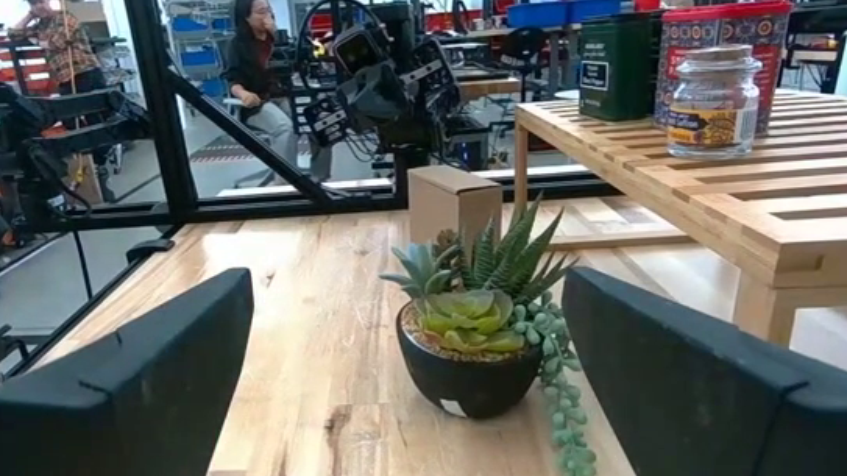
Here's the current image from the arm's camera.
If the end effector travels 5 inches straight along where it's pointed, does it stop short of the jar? yep
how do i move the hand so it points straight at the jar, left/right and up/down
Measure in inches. That's 7.1 inches to the right and 0.8 inches up.
